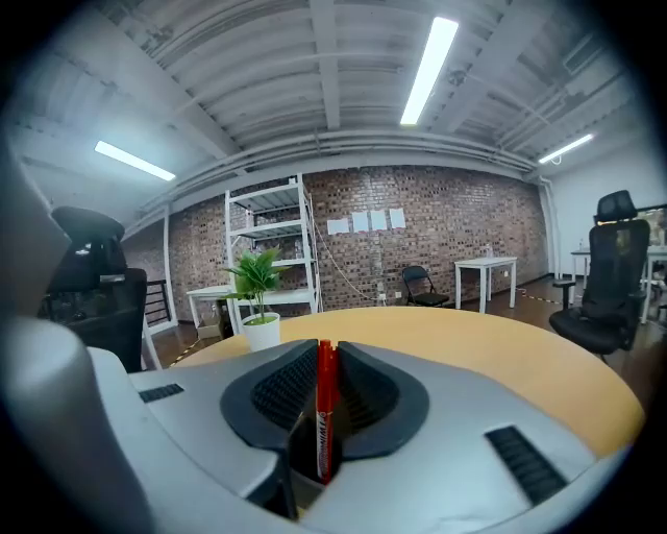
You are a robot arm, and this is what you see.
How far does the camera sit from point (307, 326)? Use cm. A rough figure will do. 55 centimeters
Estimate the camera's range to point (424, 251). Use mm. 2097 millimeters
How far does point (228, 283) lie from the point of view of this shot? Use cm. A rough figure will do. 231 centimeters
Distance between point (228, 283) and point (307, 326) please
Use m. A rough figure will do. 2.38 meters
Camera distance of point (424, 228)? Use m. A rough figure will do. 2.09 meters
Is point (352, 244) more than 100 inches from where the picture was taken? no
